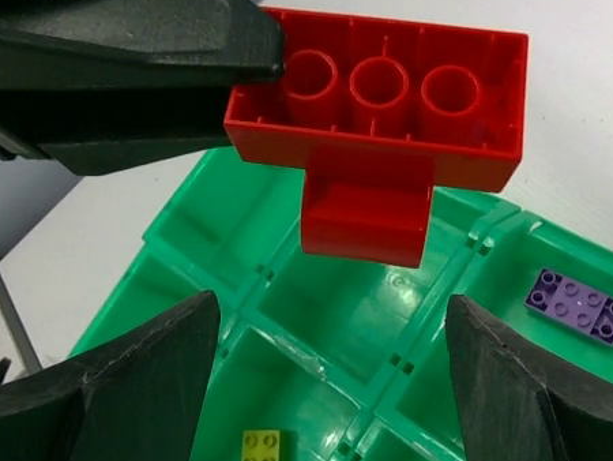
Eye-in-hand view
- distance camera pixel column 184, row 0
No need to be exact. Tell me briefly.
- 12 cm.
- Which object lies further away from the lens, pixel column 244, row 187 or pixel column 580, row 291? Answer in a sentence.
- Pixel column 244, row 187 is farther.
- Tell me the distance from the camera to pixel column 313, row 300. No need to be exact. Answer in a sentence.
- That's 44 cm.
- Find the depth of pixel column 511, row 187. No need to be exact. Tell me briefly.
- Approximately 42 cm.
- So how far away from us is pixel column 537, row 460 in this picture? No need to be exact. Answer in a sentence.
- The depth is 7 cm.
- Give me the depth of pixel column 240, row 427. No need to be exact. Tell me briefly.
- Looks like 43 cm.
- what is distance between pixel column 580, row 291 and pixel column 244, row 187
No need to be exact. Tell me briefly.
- Straight line: 30 cm.
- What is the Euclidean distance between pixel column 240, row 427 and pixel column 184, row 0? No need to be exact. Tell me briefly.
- approx 38 cm
